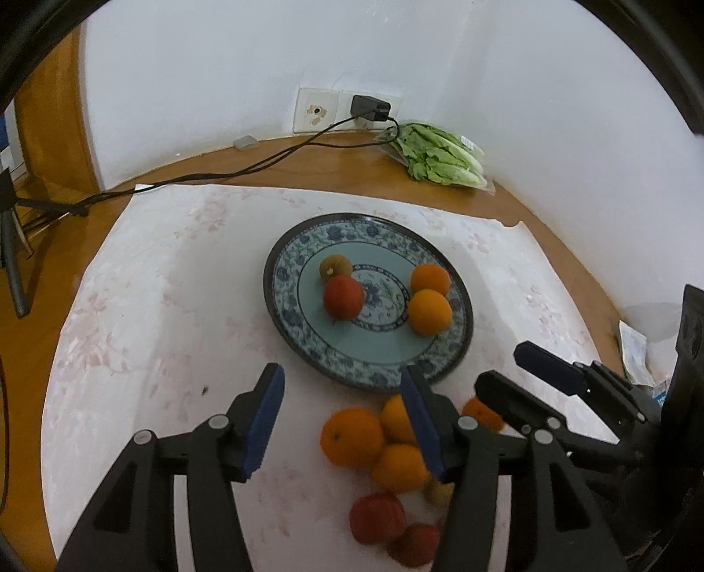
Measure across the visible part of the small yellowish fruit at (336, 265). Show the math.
Actual size ≈ 2.6 cm
Edge pixels: (318, 271), (350, 262)
Size in pixels = √((350 − 318)² + (271 − 262)²) = 33 px
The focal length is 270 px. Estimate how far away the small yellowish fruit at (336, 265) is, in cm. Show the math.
Depth = focal length × actual size / size in pixels = 270 × 2.6 / 33 = 21.3 cm
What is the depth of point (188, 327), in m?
0.17
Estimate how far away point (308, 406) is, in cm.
16.2
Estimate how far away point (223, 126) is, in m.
0.32
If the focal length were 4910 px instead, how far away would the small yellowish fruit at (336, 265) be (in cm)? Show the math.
Depth = focal length × actual size / size in pixels = 4910 × 2.6 / 33 = 386.8 cm
